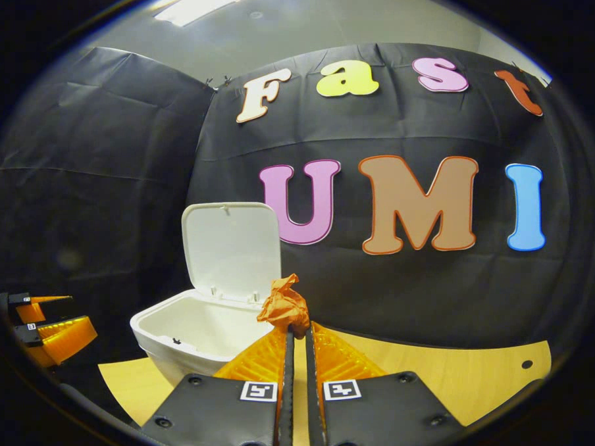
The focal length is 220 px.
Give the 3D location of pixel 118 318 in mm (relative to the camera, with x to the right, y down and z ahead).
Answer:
(-975, 542, 749)

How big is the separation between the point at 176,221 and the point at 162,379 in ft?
2.986

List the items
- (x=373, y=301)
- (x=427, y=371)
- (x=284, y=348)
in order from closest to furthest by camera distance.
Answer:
1. (x=284, y=348)
2. (x=427, y=371)
3. (x=373, y=301)

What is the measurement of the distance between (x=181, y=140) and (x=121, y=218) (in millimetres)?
585

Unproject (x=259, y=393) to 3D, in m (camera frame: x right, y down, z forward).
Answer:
(-0.014, 0.069, 0.053)

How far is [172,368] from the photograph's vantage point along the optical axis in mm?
196

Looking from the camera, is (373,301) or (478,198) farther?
(373,301)

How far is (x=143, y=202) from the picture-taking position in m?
0.828

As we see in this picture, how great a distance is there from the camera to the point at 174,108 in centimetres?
90.3

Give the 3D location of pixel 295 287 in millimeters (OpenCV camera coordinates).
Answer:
(-7, 262, 758)

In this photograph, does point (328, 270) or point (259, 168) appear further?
point (259, 168)

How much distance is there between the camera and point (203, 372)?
0.182 m

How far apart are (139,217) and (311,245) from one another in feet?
2.617

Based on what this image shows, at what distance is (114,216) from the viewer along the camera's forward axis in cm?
77.4

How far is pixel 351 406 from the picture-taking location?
45mm

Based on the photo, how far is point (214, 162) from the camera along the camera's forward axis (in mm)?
1057

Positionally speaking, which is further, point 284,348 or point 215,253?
point 215,253

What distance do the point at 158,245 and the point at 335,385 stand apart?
1102mm

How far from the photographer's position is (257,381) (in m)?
0.066

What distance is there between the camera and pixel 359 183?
646mm

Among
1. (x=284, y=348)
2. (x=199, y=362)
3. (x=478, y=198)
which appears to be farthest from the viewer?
(x=478, y=198)

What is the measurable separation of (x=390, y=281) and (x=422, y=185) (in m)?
0.335

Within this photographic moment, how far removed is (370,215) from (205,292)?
505 millimetres
